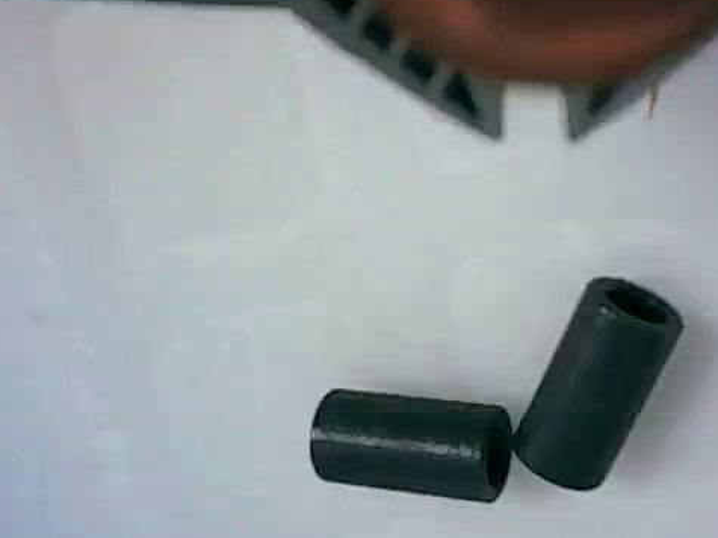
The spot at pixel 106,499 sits 19.4 centimeters from the camera.
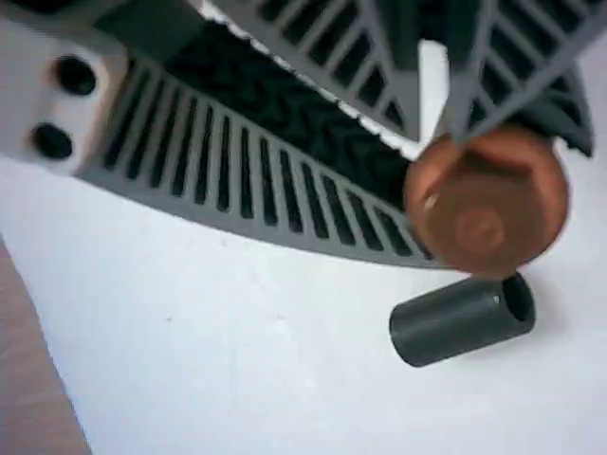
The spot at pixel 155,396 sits 19.1 centimeters from the camera.
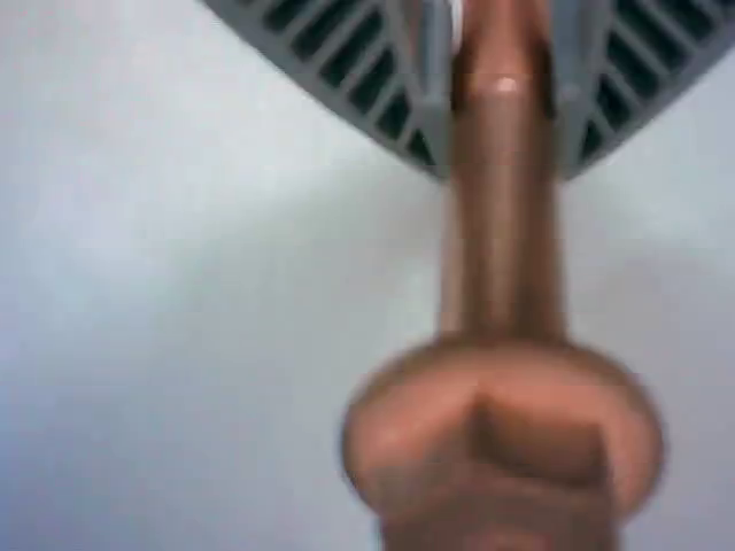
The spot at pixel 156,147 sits 12.6 centimeters from the camera.
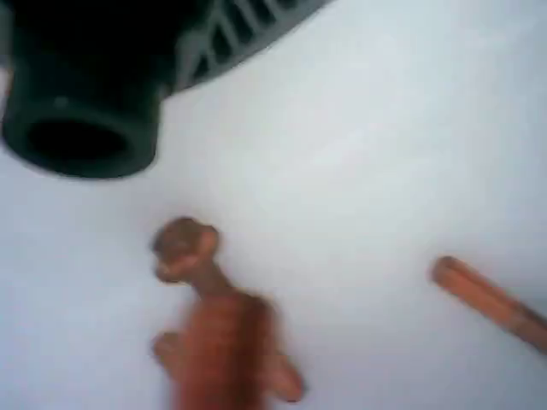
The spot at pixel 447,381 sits 19.1 centimeters from the camera.
